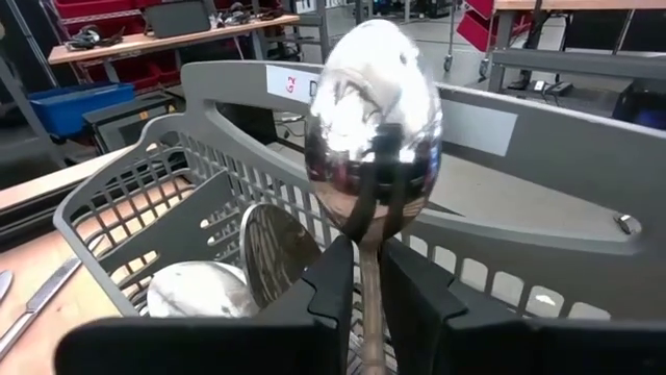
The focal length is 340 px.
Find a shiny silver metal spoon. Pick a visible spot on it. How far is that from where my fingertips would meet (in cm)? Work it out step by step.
Where the fingertips would meet: at (367, 246), depth ~ 10.9 cm
Shiny silver metal spoon: at (373, 130), depth ~ 8.3 cm
Ahead = object depth - fingertip depth = 8.3 - 10.9 = -2.6 cm
Right of the fingertips ~ -0.1 cm
Down from the fingertips ~ -3.3 cm
Total distance = sqrt(ahead**2 + right**2 + down**2) = sqrt((-2.6)**2 + (-0.1)**2 + (-3.3)**2) = 4.2 cm
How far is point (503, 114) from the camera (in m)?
0.10
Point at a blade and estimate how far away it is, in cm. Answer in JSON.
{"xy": [66, 270], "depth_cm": 34.5}
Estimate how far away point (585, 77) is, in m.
2.13
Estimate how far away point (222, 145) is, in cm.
21.2
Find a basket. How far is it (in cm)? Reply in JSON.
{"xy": [198, 171], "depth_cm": 24.8}
